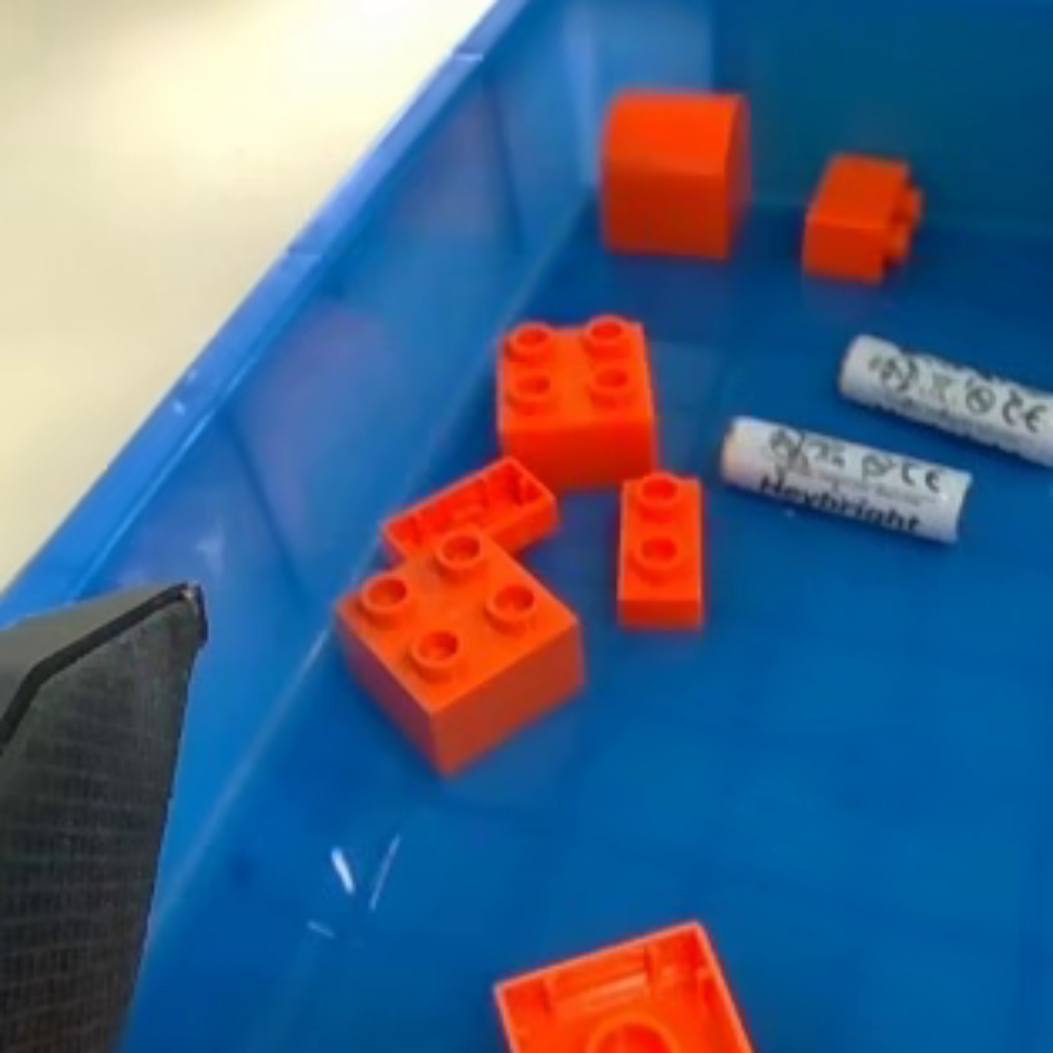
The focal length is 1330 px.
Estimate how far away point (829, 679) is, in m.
0.228
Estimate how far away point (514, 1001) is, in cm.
18.0
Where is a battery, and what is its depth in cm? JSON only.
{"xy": [786, 464], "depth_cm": 25.1}
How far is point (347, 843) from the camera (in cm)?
21.4
